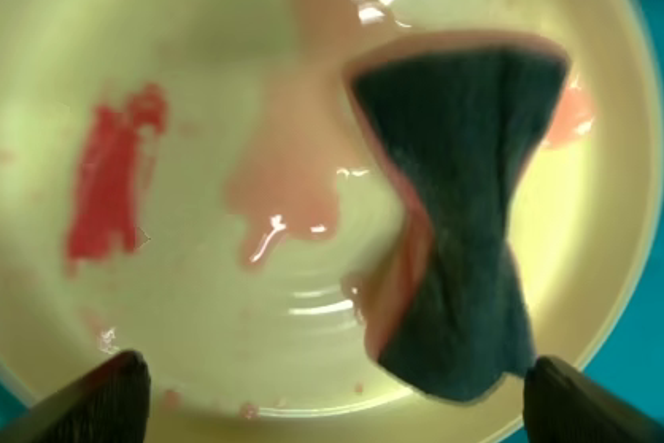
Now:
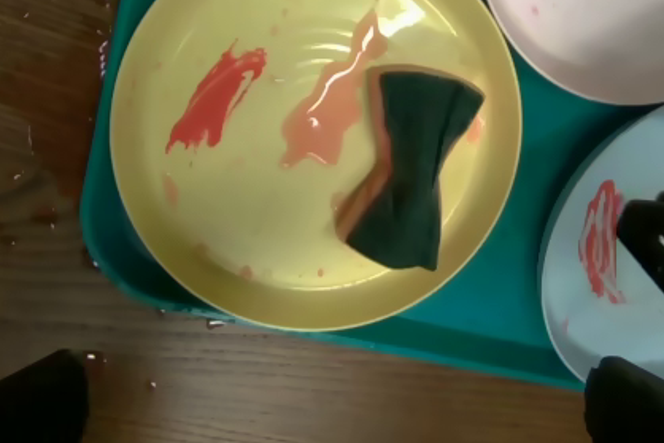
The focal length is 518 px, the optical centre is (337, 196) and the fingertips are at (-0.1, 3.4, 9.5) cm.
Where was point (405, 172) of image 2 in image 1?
[450, 235]
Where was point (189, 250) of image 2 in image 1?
[156, 402]
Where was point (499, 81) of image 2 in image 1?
[594, 18]
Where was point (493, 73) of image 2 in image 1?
[574, 5]
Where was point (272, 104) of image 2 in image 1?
[199, 165]
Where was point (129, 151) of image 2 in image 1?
[2, 295]
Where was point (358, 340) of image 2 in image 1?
out of view
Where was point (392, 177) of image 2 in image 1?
[435, 243]
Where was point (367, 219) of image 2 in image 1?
[408, 321]
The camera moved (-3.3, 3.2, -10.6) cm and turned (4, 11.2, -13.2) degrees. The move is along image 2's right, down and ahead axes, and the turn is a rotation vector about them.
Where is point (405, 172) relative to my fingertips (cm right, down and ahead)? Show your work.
In image 1: (450, 235)
Lens distortion: small
Corrected for the turn = (450, 235) rotated by (-4, -11.2, 13.2) degrees = (333, 283)
Disparity in y = 283 - 172 = 111 px
Pixels from centre = 283 - 196 = 87 px
Depth = (focal length * move down - pixels from centre * move ahead) / disparity = (518 * 3.2 - 87 * (-10.6)) / 111 = (1657.6 - (-922.2)) / 111 = 2579.8 / 111 = 23.2 cm
Right of the camera = (x - centre x) * depth / focal length = (405 - 337) * 23.2 / 518 = 3.0 cm
Down from the camera = (y - centre y) * depth / focal length = (172 - 196) * 23.2 / 518 = -1.1 cm
From the fingertips = (right, down, depth) - fingertips = (3.0, -1.1, 23.2) - (-0.1, 3.4, 9.5) = (3.1, -4.5, 13.7) cm
If I closed now, would that point be between the fingertips? no
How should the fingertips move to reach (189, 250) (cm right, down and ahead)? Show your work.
In image 1: (156, 402)
Lens distortion: small
Corrected for the turn = (156, 402) rotated by (-4, -11.2, 13.2) degrees = (-30, 403)
Disparity in x = -30 - 189 = -219 px
Pixels from centre = -30 - 337 = -367 px
Depth = (focal length * move right - pixels from centre * move ahead) / disparity = (518 * (-3.3) - (-367) * (-10.6)) / (-219) = (-1709.4 - 3890.2) / (-219) = -5599.6 / (-219) = 25.6 cm
Right of the camera = (x - centre x) * depth / focal length = (189 - 337) * 25.6 / 518 = -7.3 cm
Down from the camera = (y - centre y) * depth / focal length = (250 - 196) * 25.6 / 518 = 2.7 cm
From the fingertips = (right, down, depth) - fingertips = (-7.3, 2.7, 25.6) - (-0.1, 3.4, 9.5) = (-7.2, -0.7, 16.1) cm
If I closed now, would that point be between the fingertips? no
